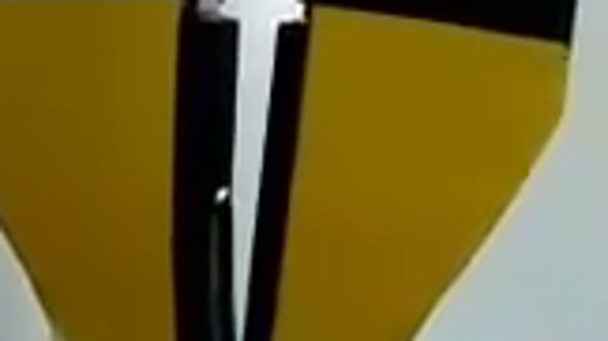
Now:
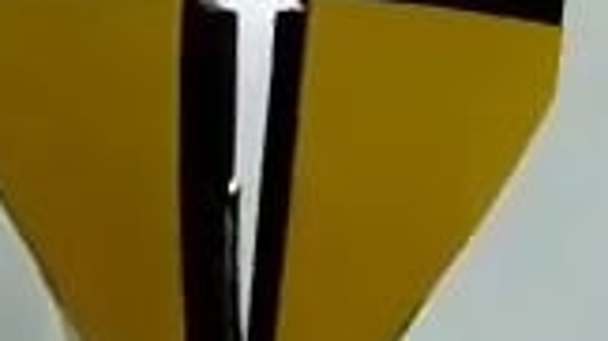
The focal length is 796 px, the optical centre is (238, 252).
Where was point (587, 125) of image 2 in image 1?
out of view
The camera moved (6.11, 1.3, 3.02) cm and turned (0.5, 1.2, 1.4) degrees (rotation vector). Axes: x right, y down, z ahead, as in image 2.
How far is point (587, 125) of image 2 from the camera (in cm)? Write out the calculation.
Same point in image 1: out of view, so can't triangulate
Estimated depth ≈ 36.6 cm
